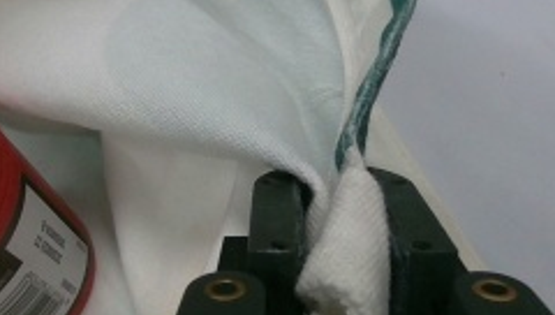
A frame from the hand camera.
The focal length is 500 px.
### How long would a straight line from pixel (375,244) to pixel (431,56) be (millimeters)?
168 mm

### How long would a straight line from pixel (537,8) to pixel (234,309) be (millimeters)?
239 mm

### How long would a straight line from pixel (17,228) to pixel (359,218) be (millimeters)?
94 mm

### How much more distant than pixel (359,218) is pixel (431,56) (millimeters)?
143 mm

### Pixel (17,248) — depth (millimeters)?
133 mm

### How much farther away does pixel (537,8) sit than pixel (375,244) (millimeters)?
161 mm

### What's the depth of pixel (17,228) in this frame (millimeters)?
131 mm

